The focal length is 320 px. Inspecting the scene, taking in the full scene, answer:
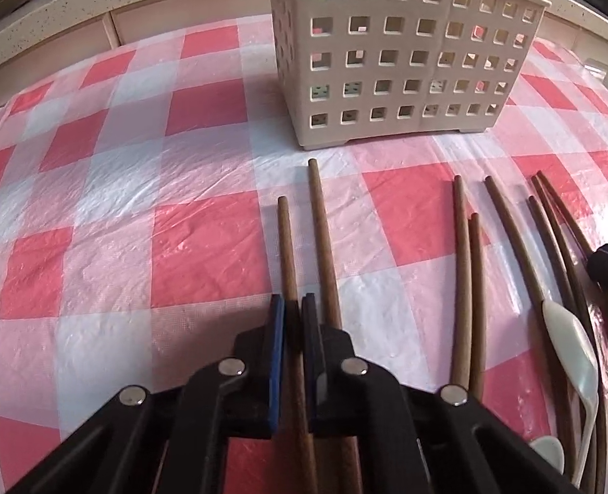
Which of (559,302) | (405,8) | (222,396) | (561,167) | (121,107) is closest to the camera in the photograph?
(222,396)

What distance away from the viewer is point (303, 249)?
0.15m

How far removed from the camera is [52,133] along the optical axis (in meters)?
0.20

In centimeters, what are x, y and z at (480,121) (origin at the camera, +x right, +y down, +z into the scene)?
(11.7, -8.1, 17.8)

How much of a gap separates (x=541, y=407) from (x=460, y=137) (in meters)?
0.17

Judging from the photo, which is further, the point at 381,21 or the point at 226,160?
the point at 226,160

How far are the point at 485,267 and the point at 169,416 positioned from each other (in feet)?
0.48

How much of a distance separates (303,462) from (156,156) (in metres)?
0.18

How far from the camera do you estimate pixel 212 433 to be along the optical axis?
2.11 inches

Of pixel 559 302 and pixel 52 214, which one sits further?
pixel 52 214

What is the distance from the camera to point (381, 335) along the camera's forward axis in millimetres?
127

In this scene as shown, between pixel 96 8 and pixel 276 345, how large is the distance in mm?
353

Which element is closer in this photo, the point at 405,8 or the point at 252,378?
the point at 252,378

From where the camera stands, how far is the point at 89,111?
0.21 metres

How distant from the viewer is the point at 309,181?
164 millimetres

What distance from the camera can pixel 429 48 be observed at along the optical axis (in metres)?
0.13

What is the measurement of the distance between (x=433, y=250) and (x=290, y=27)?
12.3cm

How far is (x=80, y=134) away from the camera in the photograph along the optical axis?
0.636ft

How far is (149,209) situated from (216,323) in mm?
75

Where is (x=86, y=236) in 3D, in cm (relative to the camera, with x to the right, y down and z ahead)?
(-12.0, -0.4, 15.0)

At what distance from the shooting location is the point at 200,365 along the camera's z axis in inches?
4.74

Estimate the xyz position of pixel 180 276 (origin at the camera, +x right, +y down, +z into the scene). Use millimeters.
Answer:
(-56, 14, 140)

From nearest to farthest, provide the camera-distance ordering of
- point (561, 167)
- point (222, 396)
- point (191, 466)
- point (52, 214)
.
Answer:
1. point (191, 466)
2. point (222, 396)
3. point (52, 214)
4. point (561, 167)
